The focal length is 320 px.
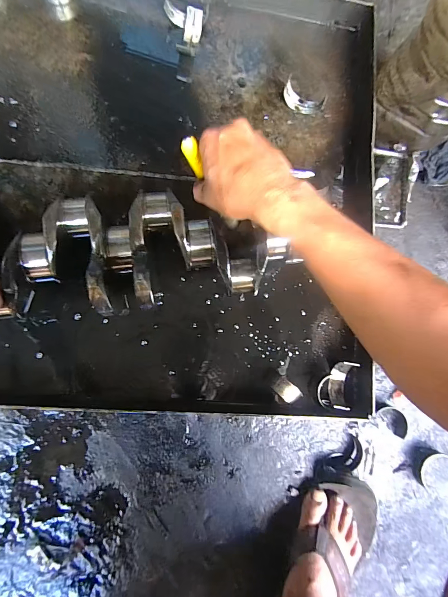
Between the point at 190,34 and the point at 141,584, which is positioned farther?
the point at 190,34

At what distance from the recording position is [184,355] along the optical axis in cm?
49.5

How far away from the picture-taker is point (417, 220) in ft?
1.910

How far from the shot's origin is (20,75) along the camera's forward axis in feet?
1.616

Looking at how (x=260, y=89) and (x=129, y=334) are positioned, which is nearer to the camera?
(x=129, y=334)

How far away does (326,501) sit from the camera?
0.489 metres

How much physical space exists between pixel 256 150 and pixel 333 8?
19.62 inches

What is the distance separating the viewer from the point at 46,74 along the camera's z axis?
1.627 feet

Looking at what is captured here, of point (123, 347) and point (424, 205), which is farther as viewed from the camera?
point (424, 205)

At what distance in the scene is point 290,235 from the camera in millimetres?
251

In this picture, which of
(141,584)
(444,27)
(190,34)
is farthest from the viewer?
(190,34)

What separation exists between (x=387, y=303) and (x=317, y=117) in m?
0.457

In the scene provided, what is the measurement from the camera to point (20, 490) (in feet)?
1.505

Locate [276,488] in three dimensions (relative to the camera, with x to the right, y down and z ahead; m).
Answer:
(0.083, 0.299, 0.500)

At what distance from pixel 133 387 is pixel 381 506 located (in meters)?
0.450

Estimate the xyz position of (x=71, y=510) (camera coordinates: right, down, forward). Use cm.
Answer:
(-22.3, 31.1, 46.7)

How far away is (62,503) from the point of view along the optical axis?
1.527 feet

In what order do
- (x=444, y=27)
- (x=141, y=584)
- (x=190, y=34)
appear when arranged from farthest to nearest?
(x=190, y=34) > (x=141, y=584) > (x=444, y=27)

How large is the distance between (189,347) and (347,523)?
1.173 feet

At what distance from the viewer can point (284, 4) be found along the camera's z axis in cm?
55.4

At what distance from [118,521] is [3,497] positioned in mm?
167

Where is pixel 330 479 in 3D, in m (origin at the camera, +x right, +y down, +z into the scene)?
(0.168, 0.284, 0.499)

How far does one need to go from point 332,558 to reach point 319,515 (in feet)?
0.171
